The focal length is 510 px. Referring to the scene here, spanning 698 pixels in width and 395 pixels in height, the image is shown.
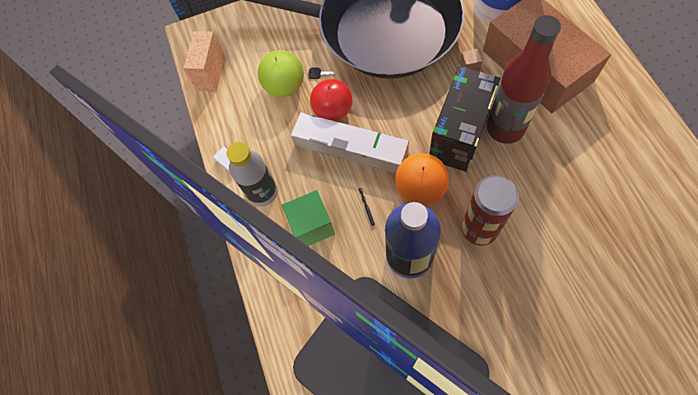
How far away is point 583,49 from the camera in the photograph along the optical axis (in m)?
0.76

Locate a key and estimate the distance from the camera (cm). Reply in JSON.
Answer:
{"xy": [318, 73], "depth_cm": 85.9}

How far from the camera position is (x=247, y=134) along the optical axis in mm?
829

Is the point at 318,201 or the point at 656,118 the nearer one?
the point at 318,201

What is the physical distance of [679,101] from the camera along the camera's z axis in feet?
5.16

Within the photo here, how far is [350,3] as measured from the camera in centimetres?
90.7

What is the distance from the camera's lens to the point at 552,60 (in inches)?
29.64

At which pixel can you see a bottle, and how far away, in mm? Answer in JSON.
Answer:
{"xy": [411, 239], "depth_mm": 595}

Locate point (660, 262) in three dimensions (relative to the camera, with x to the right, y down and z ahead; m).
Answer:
(0.430, 0.089, 0.700)

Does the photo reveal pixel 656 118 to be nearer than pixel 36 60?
Yes

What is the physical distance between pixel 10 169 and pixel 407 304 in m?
0.62

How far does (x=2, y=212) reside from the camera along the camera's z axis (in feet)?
2.31

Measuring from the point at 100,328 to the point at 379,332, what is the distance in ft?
2.32

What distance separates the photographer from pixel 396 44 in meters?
0.87

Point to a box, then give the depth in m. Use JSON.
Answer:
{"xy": [350, 142], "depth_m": 0.770}

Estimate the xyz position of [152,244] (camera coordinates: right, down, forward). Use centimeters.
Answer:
(-48.0, 11.6, 124.1)

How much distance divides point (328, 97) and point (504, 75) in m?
0.26

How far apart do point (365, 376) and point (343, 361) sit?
0.114ft

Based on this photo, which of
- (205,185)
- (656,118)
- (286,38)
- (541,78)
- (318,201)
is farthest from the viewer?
(286,38)

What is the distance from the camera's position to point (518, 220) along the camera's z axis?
2.424ft
